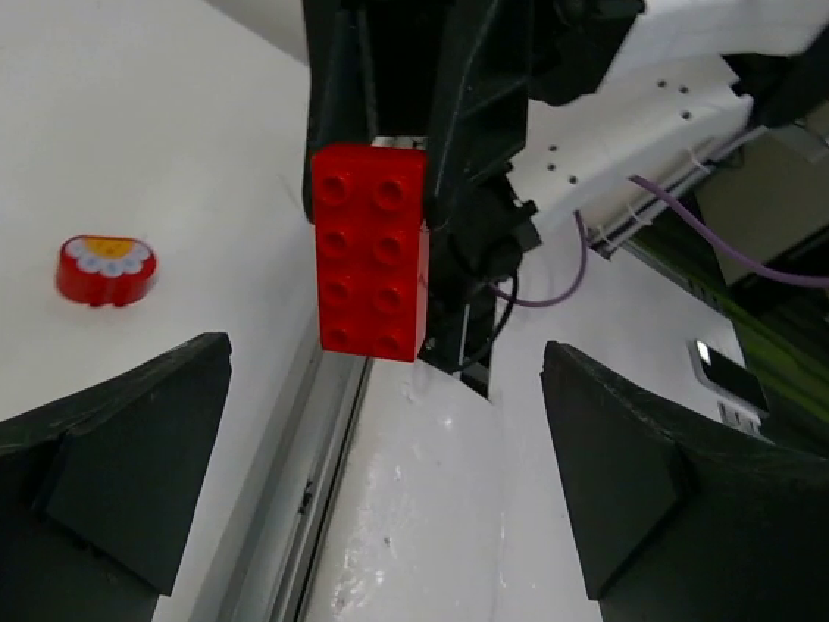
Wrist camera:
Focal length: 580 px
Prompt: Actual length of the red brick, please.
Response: It comes to about 6.6 cm.

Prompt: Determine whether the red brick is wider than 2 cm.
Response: Yes.

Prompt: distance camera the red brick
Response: The red brick sits about 17.2 cm away.

